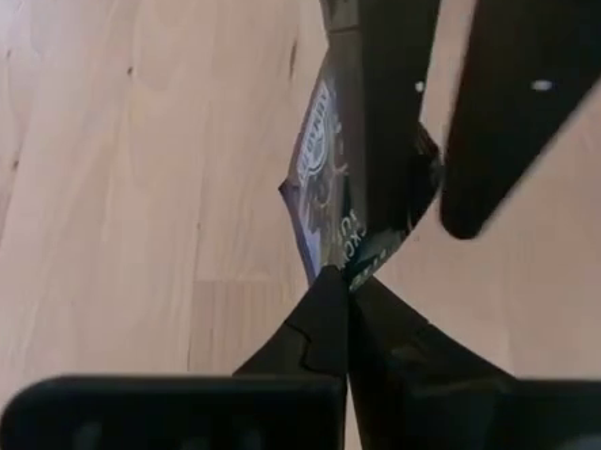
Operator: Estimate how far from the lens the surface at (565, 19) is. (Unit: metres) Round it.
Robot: I'd say 0.06 m.
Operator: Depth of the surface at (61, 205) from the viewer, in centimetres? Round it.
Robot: Maybe 21 cm.
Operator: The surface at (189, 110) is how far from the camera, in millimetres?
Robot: The depth is 226 mm.
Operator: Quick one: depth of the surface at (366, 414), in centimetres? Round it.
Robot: It's about 8 cm away.
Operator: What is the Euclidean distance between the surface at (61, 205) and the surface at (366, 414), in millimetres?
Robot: ~188 mm
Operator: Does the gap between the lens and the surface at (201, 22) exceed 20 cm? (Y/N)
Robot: Y.
